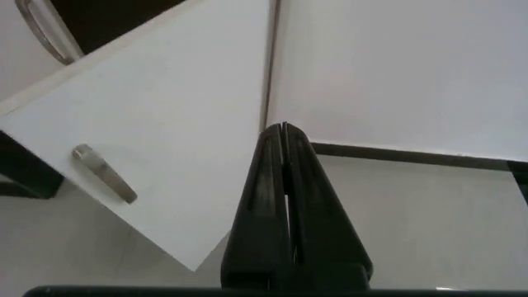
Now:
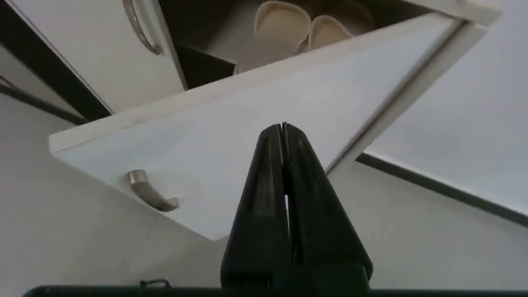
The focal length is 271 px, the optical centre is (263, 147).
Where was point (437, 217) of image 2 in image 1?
[384, 183]
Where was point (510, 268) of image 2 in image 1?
[452, 207]
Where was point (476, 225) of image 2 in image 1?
[416, 180]
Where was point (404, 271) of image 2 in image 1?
[372, 238]
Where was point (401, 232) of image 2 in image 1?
[359, 205]
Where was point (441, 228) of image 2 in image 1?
[391, 191]
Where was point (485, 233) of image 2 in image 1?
[425, 184]
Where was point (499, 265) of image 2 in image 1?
[444, 207]
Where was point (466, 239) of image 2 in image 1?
[413, 194]
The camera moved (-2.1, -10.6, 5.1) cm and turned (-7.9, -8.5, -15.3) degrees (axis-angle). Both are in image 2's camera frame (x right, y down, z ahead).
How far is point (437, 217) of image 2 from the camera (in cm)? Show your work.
In image 1: (384, 183)
Lens distortion: small
Without the rotation = (384, 183) rotated by (7.9, 8.5, 15.3) degrees = (423, 185)
Shift in y = 185 - 217 = -32 px
Pixels from centre = 185 - 147 = 38 px
Depth = (focal length * move down - pixels from centre * move ahead) / shift = (271 * (-10.6) - 38 * 5.1) / (-32) = (-2872.6 - 193.8) / (-32) = -3066.4 / (-32) = 95.8 cm
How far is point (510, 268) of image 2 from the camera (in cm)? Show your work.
In image 1: (452, 207)
Lens distortion: small
Without the rotation = (452, 207) rotated by (7.9, 8.5, 15.3) degrees = (489, 231)
Shift in y = 231 - 268 = -37 px
Pixels from centre = 231 - 147 = 84 px
Depth = (focal length * move down - pixels from centre * move ahead) / shift = (271 * (-10.6) - 84 * 5.1) / (-37) = (-2872.6 - 428.4) / (-37) = -3301 / (-37) = 89.2 cm
